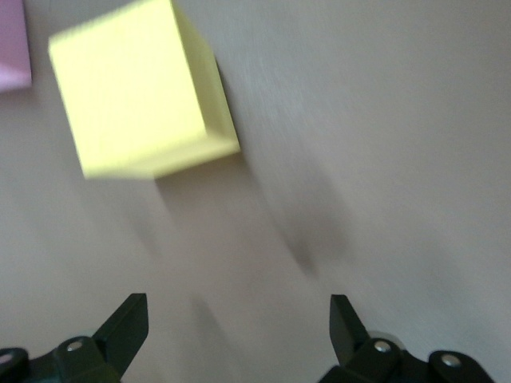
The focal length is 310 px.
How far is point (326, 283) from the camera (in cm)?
18.2
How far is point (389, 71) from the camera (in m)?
0.172
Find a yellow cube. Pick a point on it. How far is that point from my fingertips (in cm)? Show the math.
Where the fingertips would meet: pixel (238, 311), depth ≈ 16.4 cm
Yellow cube: pixel (140, 88), depth ≈ 13.2 cm
Forward = object depth - fingertip depth = 13.2 - 16.4 = -3.2 cm
Right of the fingertips ≈ -4.0 cm
Down from the fingertips ≈ -10.8 cm
Distance = sqrt(forward^2 + right^2 + down^2) = sqrt((-3.2)^2 + (-4.0)^2 + (-10.8)^2) = 12.0 cm
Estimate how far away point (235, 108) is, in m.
0.187
